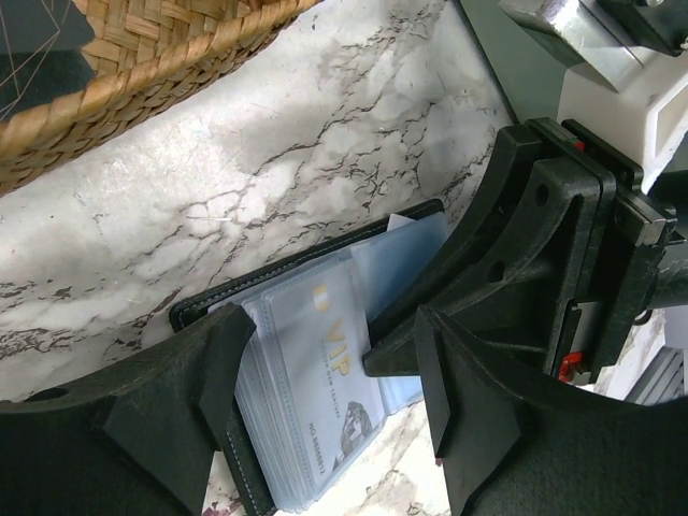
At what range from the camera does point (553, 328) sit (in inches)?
6.42

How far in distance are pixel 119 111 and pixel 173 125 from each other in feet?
0.176

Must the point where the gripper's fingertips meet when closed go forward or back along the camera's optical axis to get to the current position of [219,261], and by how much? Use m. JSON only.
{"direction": "forward", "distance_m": 0.019}

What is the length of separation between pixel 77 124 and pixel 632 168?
15.6cm

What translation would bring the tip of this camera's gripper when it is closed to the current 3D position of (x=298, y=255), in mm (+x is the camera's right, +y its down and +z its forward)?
(-15, -22, 41)

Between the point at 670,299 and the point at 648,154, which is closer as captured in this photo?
the point at 648,154

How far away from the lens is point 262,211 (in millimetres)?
179

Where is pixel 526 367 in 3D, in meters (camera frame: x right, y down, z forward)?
(0.039, 0.023, 0.092)

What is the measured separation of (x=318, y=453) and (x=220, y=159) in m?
0.129

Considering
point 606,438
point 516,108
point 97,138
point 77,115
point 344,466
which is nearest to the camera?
point 606,438

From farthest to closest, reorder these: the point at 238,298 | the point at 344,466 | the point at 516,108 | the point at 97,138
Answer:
the point at 516,108 → the point at 344,466 → the point at 238,298 → the point at 97,138

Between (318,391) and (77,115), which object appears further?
(318,391)

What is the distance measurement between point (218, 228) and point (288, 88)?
0.068 meters

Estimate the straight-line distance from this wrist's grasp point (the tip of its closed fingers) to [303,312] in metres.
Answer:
0.026

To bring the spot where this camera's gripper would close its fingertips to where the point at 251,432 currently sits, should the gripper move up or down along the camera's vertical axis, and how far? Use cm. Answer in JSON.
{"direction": "down", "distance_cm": 5.0}

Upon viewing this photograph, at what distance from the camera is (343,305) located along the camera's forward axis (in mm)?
190

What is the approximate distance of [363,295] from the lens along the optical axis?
0.664ft

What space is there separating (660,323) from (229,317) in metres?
0.613

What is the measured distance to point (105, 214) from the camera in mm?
142

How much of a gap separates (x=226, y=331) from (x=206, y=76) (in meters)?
0.076

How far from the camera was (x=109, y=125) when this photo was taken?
0.106 meters

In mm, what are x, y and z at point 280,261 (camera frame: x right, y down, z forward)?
(-30, -1, 185)

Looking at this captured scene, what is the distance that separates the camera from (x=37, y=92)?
0.125 m

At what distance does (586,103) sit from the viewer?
154 mm

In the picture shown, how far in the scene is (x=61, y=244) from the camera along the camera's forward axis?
0.442 feet

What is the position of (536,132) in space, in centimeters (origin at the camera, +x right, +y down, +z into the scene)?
(7.4, -5.1, 16.4)

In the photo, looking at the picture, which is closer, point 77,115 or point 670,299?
point 77,115
